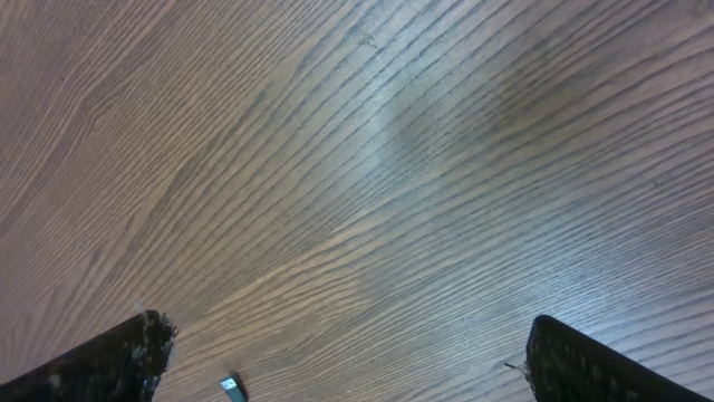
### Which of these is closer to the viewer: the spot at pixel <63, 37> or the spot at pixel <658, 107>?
spot at pixel <658, 107>

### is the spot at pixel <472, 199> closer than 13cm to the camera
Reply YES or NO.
NO

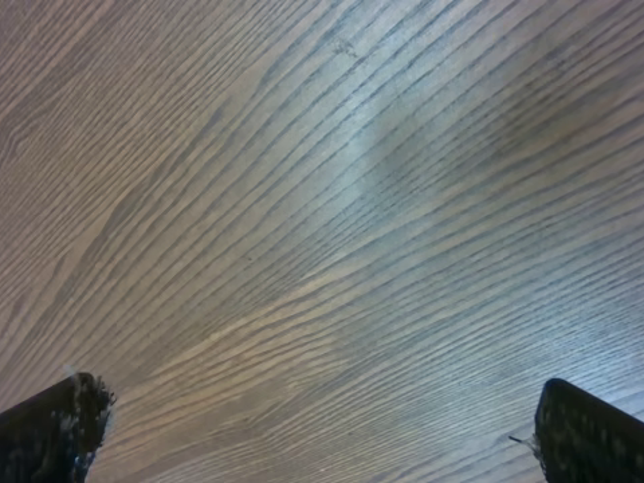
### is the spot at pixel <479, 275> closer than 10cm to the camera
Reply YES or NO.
NO

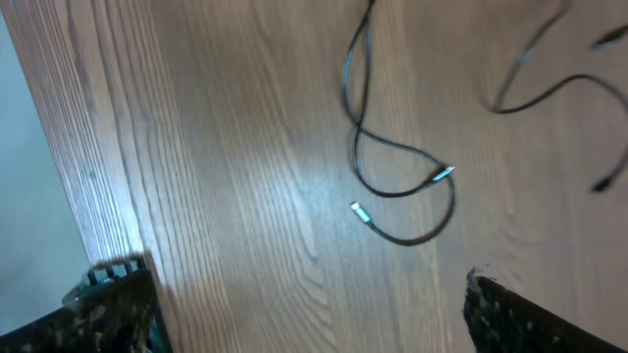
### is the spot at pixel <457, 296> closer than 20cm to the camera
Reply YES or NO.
NO

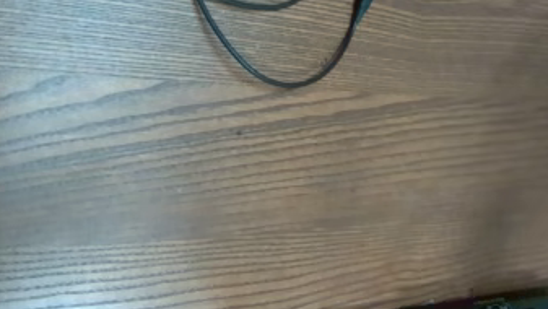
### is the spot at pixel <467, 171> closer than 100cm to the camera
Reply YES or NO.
YES

